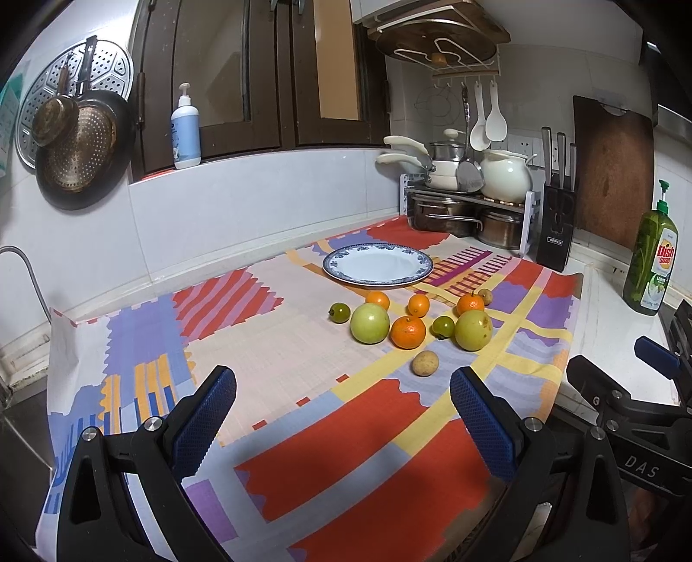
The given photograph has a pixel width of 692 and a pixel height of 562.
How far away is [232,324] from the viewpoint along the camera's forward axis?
0.38 m

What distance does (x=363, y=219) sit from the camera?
0.74 meters

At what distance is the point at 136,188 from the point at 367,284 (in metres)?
0.47

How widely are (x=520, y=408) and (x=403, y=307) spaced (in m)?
0.23

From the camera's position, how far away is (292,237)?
61.0 centimetres

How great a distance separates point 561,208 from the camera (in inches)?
16.52

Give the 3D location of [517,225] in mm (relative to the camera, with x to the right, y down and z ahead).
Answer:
(459, -178, 573)

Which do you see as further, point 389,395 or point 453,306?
point 453,306

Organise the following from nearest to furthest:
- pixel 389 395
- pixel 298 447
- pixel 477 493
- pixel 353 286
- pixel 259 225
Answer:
pixel 477 493 → pixel 298 447 → pixel 389 395 → pixel 353 286 → pixel 259 225

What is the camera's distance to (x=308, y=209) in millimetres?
625

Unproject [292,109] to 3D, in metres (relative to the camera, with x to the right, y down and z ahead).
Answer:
(-0.128, -0.470, 0.551)

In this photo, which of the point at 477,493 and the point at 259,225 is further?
the point at 259,225

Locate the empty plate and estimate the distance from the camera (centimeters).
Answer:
(377,263), 54.3 centimeters

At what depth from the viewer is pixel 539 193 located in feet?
1.75

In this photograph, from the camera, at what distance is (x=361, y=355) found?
1.008ft

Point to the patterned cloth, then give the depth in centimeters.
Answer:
(302, 432), 21.5 centimeters

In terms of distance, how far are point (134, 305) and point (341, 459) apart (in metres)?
0.48

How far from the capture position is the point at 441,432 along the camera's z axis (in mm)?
200

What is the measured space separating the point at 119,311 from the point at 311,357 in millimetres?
416
